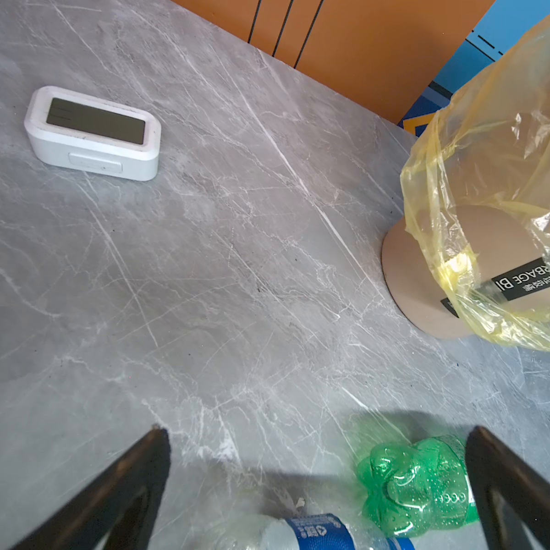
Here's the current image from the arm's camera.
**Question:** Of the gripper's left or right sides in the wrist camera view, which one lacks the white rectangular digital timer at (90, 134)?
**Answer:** right

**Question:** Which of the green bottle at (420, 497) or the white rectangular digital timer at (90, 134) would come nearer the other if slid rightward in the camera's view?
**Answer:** the white rectangular digital timer

